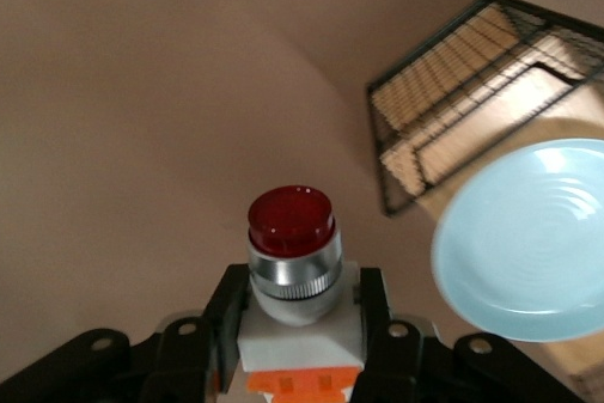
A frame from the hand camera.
| the red button near (x=290, y=218) grasp width | 2.2 cm |
| real distance the red button near (x=290, y=218) to the plate near (x=561, y=238) | 32.3 cm |
| camera-to-red button near (x=290, y=218) distance | 12.2 cm |
| depth of the plate near (x=561, y=238) | 37.1 cm |
